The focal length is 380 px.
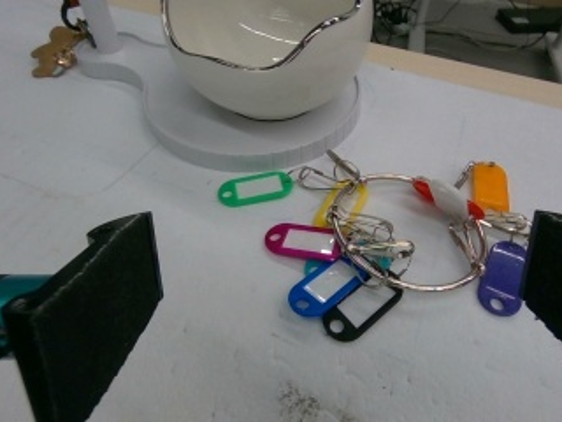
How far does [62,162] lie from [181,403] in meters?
0.19

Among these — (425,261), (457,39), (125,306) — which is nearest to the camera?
(125,306)

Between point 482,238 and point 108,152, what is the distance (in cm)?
24.9

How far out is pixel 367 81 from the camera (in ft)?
1.07

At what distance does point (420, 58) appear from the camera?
390 millimetres

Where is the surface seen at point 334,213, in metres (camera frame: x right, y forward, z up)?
(0.030, 0.214, -0.001)

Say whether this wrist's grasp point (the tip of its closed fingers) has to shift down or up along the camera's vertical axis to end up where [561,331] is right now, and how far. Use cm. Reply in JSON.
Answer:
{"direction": "down", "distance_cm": 2.0}

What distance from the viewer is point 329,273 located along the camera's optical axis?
197mm

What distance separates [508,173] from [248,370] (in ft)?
0.69

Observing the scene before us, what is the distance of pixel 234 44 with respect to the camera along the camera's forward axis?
285 millimetres

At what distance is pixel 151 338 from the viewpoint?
185 millimetres

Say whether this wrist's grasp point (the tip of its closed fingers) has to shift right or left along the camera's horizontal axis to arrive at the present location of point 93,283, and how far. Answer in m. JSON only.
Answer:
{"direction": "left", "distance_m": 0.046}

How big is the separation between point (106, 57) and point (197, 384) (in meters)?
0.28

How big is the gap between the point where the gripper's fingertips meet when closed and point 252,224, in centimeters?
12.1

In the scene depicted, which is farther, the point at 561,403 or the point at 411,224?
the point at 411,224

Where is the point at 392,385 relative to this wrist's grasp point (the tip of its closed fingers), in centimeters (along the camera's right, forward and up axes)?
(3.6, 5.6, -7.2)

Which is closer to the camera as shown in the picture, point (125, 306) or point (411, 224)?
point (125, 306)

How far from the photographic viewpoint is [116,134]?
284mm

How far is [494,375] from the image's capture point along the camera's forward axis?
0.17 meters

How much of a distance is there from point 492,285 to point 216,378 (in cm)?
14.5

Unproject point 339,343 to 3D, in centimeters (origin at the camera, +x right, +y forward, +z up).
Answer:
(2.8, 18.1, -6.3)

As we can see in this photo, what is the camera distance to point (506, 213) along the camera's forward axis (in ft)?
0.71

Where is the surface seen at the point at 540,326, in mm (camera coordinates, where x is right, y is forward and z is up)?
(129, 183, -57)

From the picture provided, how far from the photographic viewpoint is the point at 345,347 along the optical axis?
7.08 inches

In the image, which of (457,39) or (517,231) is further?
(457,39)

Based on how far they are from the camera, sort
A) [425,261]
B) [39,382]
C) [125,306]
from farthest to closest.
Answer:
1. [425,261]
2. [125,306]
3. [39,382]

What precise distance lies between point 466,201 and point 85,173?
23.7 cm
